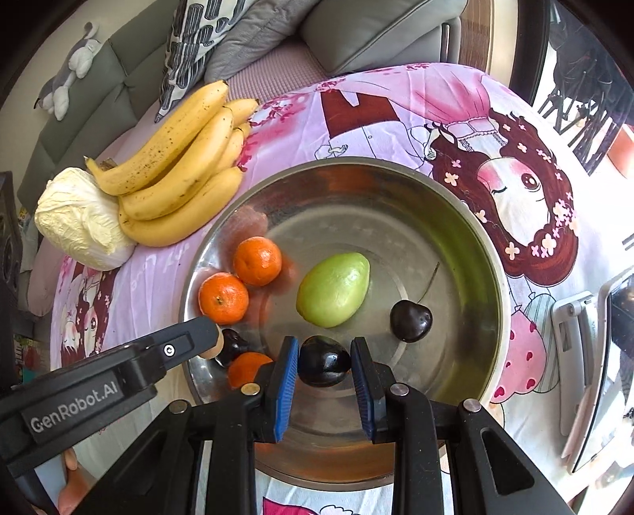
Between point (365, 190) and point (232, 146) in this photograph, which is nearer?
point (365, 190)

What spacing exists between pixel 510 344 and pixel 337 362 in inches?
4.83

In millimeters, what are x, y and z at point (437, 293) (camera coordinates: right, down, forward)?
(80, 10, 153)

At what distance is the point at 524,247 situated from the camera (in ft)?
0.447

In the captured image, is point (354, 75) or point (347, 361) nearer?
point (347, 361)

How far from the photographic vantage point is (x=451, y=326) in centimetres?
14.3

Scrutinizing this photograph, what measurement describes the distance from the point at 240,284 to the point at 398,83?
0.308 m

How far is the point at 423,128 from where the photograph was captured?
0.195 m

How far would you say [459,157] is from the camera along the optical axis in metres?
0.173

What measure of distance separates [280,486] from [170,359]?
13.4cm

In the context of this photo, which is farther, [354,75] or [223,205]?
[354,75]

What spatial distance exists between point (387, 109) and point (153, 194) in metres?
0.265

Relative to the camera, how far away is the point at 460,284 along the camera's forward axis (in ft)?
0.477

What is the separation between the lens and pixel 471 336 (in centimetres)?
13.1

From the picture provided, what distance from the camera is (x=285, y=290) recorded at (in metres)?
0.185

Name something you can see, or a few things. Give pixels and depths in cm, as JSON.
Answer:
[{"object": "cherry", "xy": [410, 320], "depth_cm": 13.7}, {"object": "dark plum", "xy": [324, 365], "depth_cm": 11.1}, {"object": "green mango", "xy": [334, 290], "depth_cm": 14.0}]

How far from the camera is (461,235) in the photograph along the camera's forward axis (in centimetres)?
13.8

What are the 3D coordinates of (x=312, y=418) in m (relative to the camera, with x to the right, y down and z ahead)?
(-0.007, 0.098, 0.152)
